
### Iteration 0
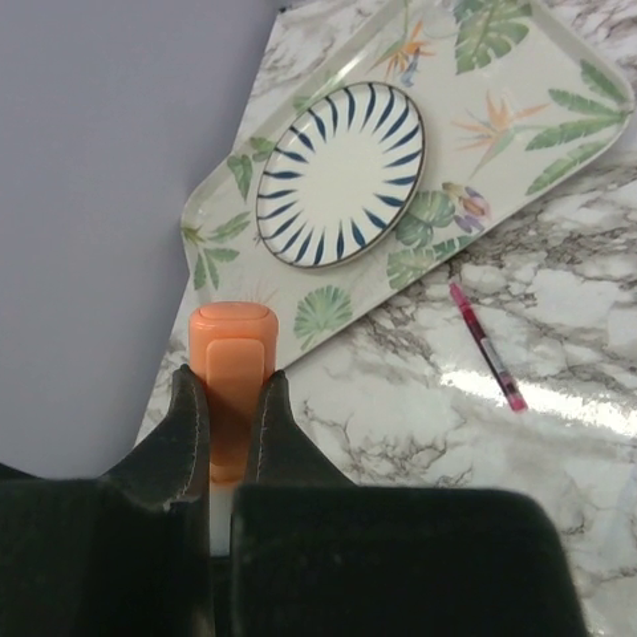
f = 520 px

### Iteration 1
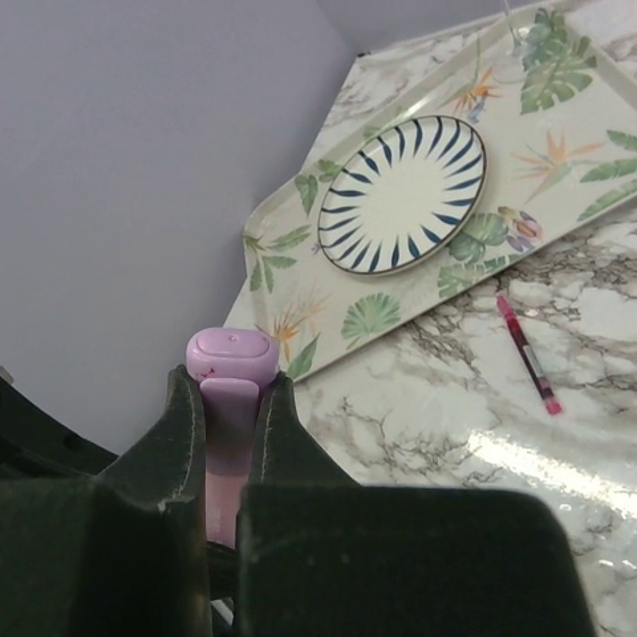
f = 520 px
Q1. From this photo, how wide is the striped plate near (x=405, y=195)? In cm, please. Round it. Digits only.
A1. 20

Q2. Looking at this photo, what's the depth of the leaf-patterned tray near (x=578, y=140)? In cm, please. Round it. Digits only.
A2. 47

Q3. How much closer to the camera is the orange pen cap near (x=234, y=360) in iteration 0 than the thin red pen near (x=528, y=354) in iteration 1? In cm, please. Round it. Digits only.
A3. 29

